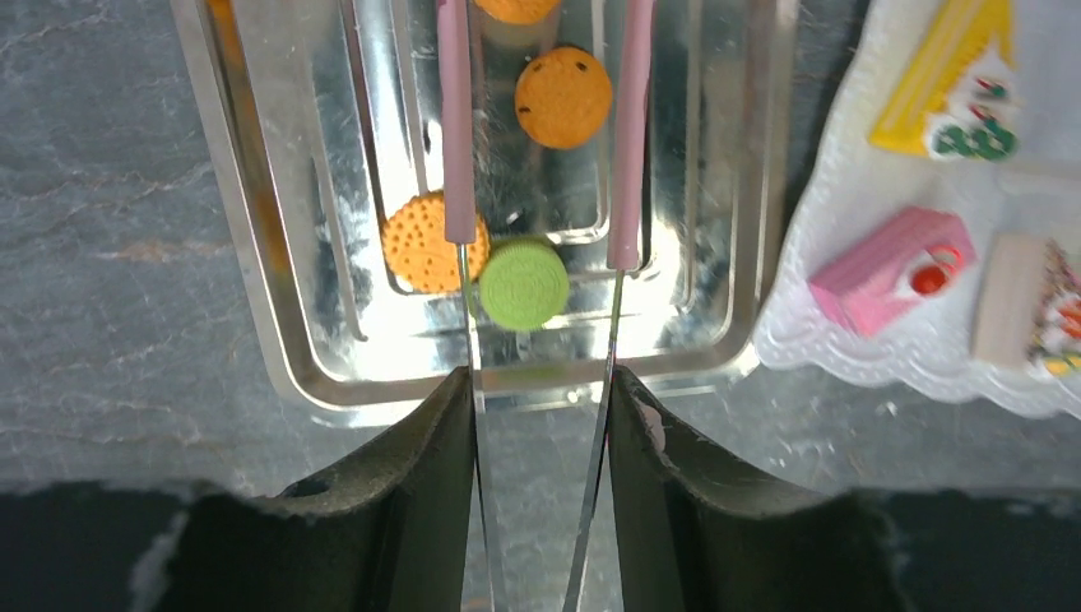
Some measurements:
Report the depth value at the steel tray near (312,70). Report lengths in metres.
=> 0.238 m
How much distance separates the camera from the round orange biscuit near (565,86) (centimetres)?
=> 24.2 cm
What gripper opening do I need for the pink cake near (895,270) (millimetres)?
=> 40 mm
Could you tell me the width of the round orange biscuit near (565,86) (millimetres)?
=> 44 mm
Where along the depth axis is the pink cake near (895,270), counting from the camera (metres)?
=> 0.255 m
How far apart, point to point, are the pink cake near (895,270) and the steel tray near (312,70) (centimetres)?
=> 27.8 cm
